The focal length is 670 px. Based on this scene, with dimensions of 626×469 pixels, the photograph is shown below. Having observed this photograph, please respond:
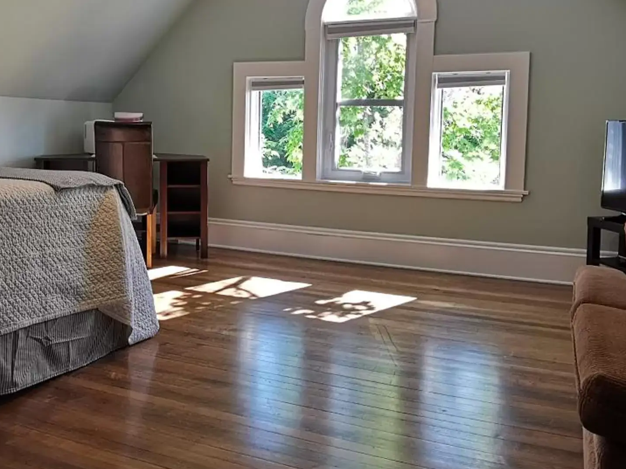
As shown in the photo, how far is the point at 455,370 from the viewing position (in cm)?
305

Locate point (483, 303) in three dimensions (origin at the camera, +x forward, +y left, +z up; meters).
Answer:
(4.19, -0.98, -0.39)

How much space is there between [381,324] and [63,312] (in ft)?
5.51

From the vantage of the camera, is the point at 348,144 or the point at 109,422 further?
the point at 348,144

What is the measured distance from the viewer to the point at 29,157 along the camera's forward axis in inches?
196

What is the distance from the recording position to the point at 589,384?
168 centimetres

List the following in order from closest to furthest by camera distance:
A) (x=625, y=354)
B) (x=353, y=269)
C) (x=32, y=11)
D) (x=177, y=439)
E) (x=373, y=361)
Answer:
(x=625, y=354) → (x=177, y=439) → (x=373, y=361) → (x=32, y=11) → (x=353, y=269)

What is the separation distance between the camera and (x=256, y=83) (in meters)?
5.35

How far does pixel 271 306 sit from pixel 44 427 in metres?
1.78

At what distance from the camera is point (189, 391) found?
265 cm

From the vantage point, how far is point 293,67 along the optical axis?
5146 millimetres

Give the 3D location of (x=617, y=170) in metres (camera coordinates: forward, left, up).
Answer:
(4.25, -1.80, 0.41)

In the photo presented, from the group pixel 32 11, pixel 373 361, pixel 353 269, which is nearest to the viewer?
pixel 373 361

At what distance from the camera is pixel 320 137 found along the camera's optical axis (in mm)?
5187

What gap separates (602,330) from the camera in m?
2.10

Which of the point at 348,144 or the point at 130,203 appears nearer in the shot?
the point at 130,203

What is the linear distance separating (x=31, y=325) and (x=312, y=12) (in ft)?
11.0

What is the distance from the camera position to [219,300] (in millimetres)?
3991

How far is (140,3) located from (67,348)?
308 cm

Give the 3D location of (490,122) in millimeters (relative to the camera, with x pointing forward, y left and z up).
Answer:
(4826, -1226, 802)

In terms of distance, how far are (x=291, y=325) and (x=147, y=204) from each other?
1.70 metres

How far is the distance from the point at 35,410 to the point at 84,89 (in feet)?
11.9

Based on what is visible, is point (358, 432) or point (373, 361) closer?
point (358, 432)
